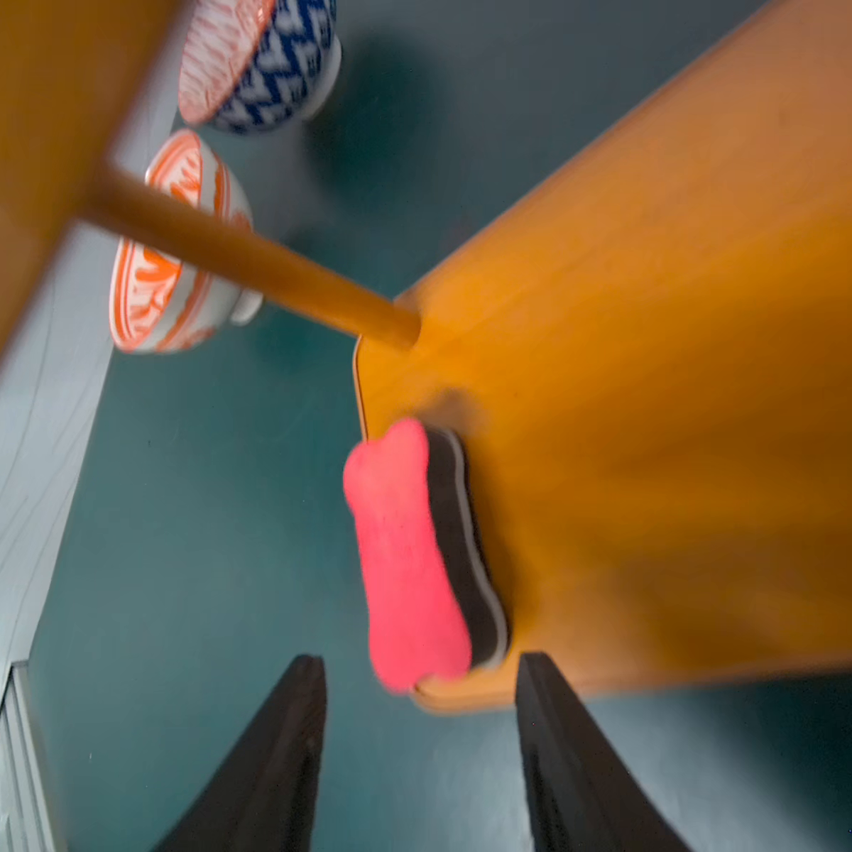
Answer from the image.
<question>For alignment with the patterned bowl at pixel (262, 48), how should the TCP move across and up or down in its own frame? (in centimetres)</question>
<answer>left: 7.2, up: 13.2</answer>
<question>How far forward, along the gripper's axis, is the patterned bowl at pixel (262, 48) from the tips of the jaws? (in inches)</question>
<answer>8.2</answer>
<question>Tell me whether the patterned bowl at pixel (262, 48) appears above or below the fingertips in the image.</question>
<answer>above</answer>
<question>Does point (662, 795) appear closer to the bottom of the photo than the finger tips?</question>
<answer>yes</answer>
